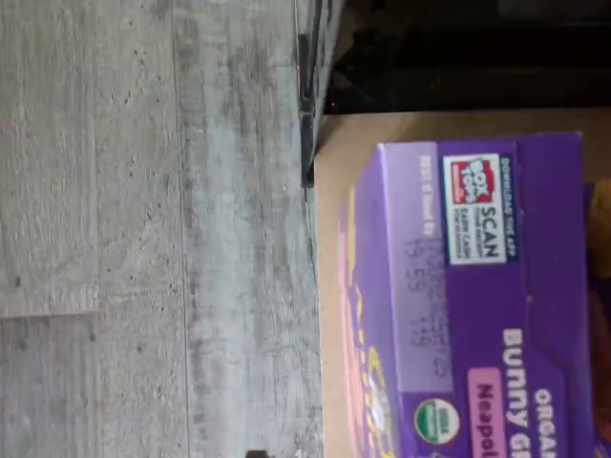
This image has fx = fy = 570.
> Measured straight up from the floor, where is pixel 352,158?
About 7.4 cm.
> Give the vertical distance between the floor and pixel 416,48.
About 13.8 cm.
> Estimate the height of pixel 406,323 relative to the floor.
About 27.3 cm.
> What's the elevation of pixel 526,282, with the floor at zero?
About 27.6 cm.
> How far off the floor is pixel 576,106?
About 8.9 cm.
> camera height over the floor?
About 40.2 cm.
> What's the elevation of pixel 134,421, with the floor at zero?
About 0.0 cm.
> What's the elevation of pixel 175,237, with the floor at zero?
About 0.0 cm.
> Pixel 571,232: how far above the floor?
About 27.5 cm.
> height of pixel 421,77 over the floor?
About 13.3 cm.
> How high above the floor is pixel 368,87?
About 13.0 cm.
